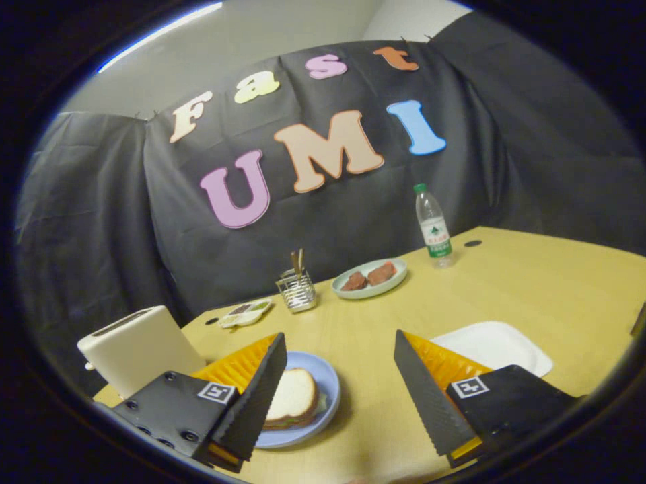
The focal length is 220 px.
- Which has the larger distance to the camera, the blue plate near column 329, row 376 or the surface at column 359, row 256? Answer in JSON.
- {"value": "surface at column 359, row 256"}
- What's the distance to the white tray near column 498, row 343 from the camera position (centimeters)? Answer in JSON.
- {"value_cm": 16.4}
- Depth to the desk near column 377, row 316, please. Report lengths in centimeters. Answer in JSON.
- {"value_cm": 38.4}
